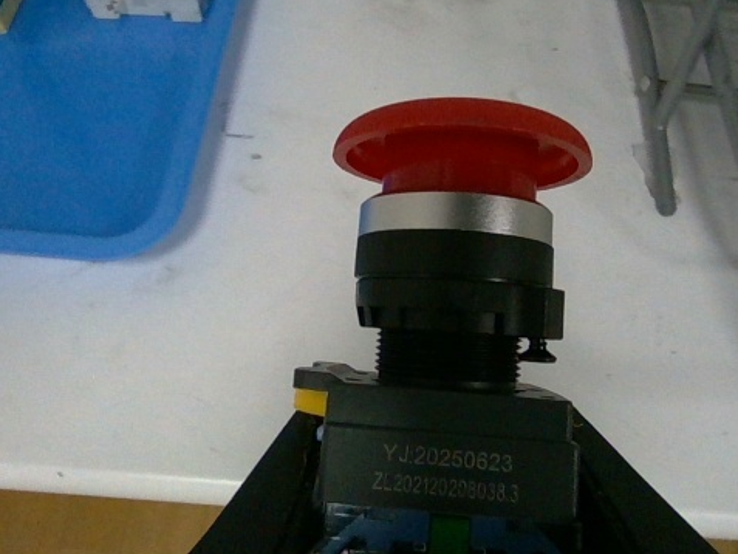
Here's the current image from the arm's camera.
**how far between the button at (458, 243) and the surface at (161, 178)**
They're about 317 mm apart.

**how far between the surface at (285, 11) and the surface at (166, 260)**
They're about 212 mm apart.

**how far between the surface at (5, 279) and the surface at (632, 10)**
They're about 450 mm apart.

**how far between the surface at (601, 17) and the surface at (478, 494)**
They're about 469 mm apart.

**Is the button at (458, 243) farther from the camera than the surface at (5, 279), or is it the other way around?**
The farther one is the surface at (5, 279).

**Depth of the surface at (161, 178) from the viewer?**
The surface at (161, 178) sits about 360 mm away.

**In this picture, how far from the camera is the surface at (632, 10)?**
I'd say 447 mm.

